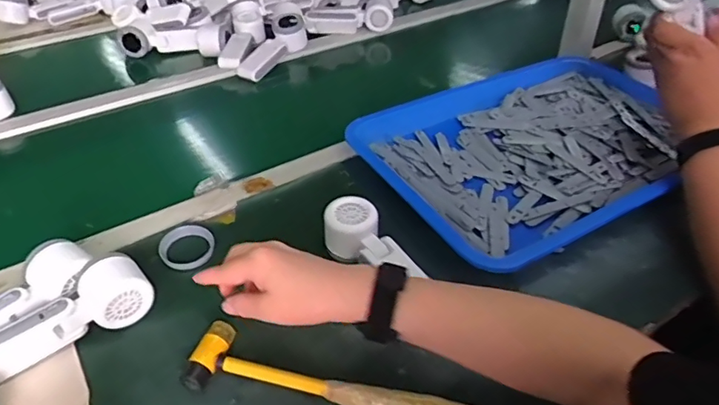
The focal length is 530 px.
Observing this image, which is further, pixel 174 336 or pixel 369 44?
pixel 369 44

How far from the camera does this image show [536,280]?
57.4 cm

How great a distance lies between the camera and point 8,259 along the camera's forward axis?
0.860 meters

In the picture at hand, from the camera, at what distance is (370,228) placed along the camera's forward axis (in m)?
0.569

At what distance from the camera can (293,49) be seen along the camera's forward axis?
99.2 cm

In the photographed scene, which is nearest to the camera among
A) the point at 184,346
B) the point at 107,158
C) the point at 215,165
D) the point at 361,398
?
the point at 361,398

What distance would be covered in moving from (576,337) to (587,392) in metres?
0.040

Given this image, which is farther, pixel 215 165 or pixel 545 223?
pixel 215 165

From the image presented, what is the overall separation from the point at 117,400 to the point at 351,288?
0.247 m

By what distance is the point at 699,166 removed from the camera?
0.589 m

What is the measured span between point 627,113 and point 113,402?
755 mm

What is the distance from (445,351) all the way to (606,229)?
0.295 metres

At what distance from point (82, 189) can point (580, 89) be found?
2.820 feet

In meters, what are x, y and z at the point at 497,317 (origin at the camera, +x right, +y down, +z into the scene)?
(0.103, 0.085, 0.390)

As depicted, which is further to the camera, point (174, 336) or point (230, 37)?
point (230, 37)

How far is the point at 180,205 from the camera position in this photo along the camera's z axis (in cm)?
64.9

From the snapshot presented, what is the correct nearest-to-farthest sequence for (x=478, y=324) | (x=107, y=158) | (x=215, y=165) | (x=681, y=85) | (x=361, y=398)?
(x=478, y=324)
(x=361, y=398)
(x=681, y=85)
(x=107, y=158)
(x=215, y=165)

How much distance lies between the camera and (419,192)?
2.100 feet

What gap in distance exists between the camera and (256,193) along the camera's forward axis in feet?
2.192

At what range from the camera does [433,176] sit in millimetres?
670

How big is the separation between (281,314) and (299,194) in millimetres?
287

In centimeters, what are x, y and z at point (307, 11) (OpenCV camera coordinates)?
(-10.5, -38.2, 105.1)

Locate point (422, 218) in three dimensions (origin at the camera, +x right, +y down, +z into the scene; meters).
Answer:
(0.072, 0.018, 0.603)
